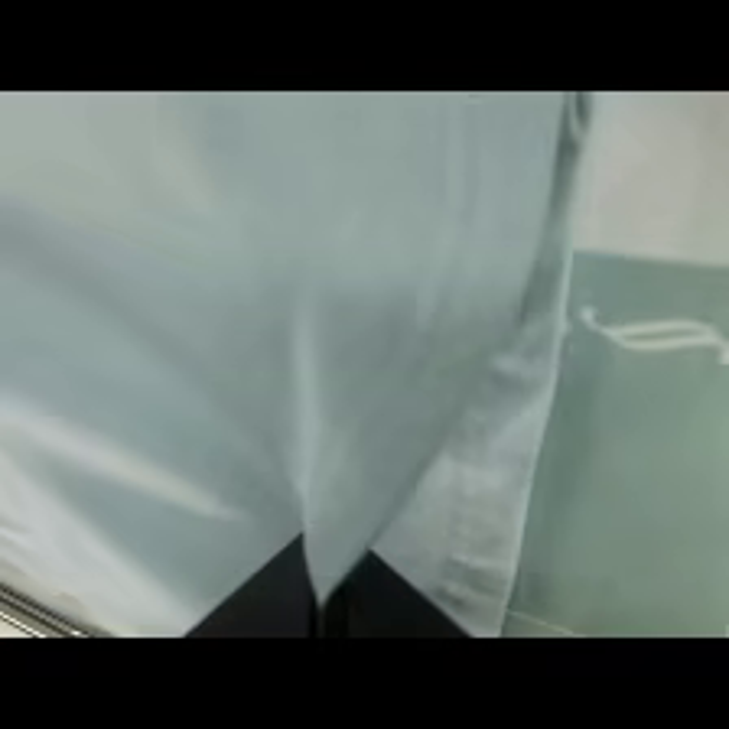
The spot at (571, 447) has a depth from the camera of 22 cm.
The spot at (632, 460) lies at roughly 21 cm from the camera.
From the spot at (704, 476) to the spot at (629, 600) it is 6 cm.
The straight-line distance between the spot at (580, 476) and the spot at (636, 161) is 10 cm.
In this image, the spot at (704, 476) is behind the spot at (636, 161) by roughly 4 cm.
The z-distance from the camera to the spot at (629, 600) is 24 cm.
